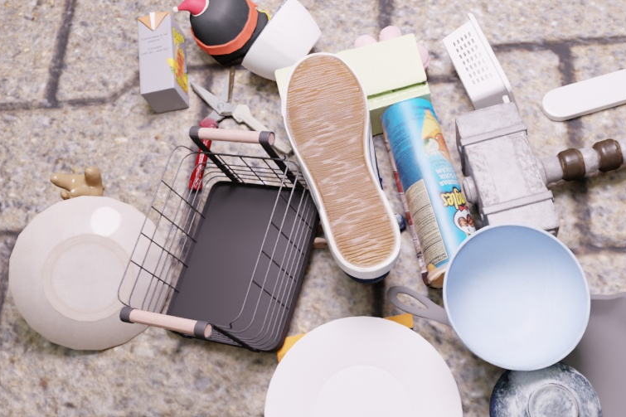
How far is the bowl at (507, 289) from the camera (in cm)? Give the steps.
Edges: (442, 295), (591, 295)
Actual span ≈ 15.5 cm
Span in pixels = 591 − 442 = 149 px
Focal length ≈ 760 px
Depth = focal length × actual span ÷ span in pixels = 760 × 15.5 ÷ 149 = 79.1 cm
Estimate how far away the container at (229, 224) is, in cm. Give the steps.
Edges: (260, 132), (196, 339)
Actual span ≈ 25.3 cm
Span in pixels = √((260 − 196)² + (339 − 132)²) = 217 px
Depth = focal length × actual span ÷ span in pixels = 760 × 25.3 ÷ 217 = 88.6 cm
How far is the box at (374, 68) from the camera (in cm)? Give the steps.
Edges: (281, 98), (421, 62)
Actual span ≈ 18.5 cm
Span in pixels = √((421 − 281)² + (98 − 62)²) = 145 px
Depth = focal length × actual span ÷ span in pixels = 760 × 18.5 ÷ 145 = 97.0 cm
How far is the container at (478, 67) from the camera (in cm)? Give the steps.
Edges: (469, 14), (513, 102)
Actual span ≈ 12.7 cm
Span in pixels = √((513 − 469)² + (102 − 14)²) = 98 px
Depth = focal length × actual span ÷ span in pixels = 760 × 12.7 ÷ 98 = 98.5 cm
